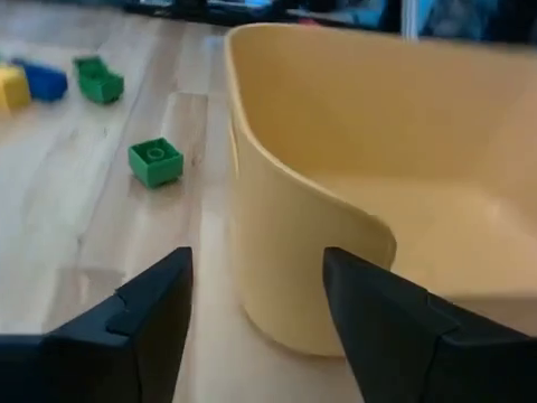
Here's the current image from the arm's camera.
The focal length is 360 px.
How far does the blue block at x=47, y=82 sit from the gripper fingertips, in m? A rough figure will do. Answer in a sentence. From the end effector fingertips to the blue block at x=47, y=82 it is 0.32 meters.
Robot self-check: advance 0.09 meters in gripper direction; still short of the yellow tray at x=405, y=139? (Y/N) Y
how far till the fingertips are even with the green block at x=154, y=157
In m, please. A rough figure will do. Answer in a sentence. Only counting the approach direction, the green block at x=154, y=157 is forward of the fingertip plane by 0.17 meters.
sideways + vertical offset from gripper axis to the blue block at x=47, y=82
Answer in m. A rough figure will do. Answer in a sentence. To center the blue block at x=47, y=82 on the tool axis, the gripper moves 0.18 meters to the left and 0.05 meters up.
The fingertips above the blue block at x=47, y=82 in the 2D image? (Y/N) N.
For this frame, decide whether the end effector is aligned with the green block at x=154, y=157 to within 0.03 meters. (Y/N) N
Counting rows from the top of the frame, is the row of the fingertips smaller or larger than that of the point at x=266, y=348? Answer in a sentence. The row number is smaller for the fingertips.
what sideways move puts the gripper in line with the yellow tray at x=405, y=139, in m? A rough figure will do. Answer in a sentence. For the fingers to line up with the yellow tray at x=405, y=139, the hand should shift 0.14 meters to the right.
